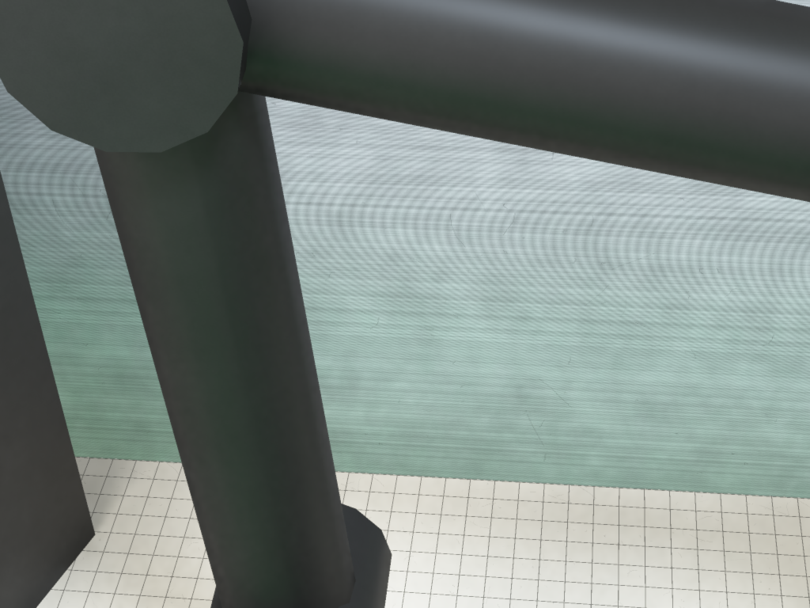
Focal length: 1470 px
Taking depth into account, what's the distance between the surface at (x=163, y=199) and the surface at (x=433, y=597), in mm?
581 mm or so.
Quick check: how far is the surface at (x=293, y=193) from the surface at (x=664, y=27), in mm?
I get 734 mm.
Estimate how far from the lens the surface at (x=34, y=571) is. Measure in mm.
The camera is 1137 mm from the surface at (x=34, y=571).
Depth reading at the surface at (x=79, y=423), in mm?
Somewhere near 1515 mm.
